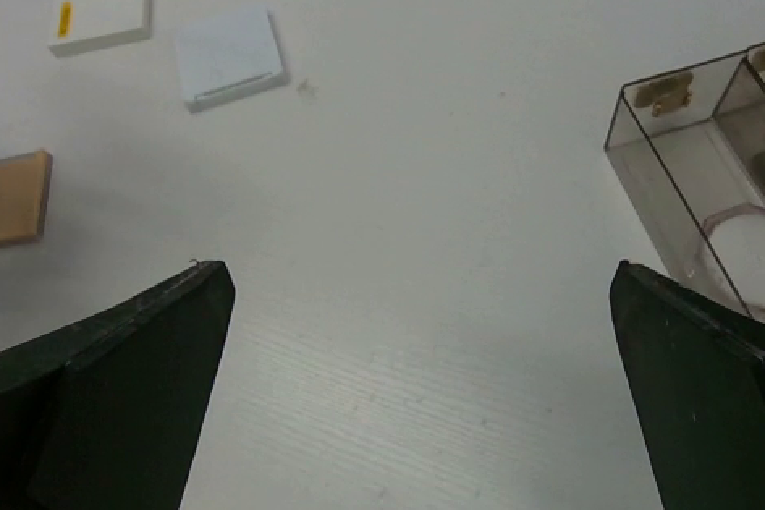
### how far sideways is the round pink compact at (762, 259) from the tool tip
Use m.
0.186 right

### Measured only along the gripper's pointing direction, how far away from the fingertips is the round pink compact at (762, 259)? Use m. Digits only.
0.114

